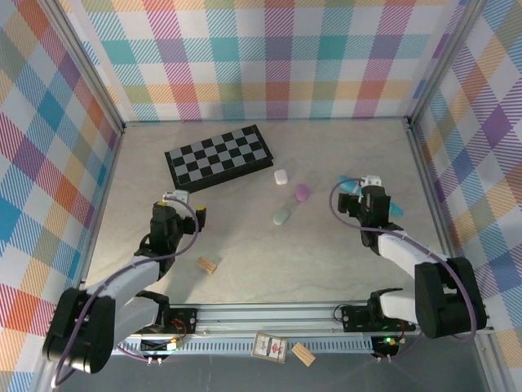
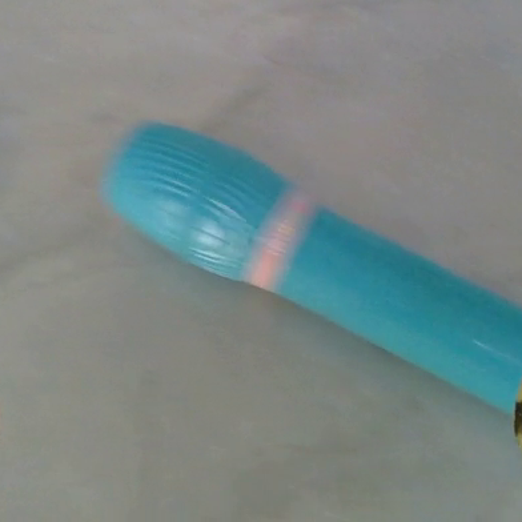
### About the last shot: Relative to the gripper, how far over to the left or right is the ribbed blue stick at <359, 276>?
Right: 3.4 cm

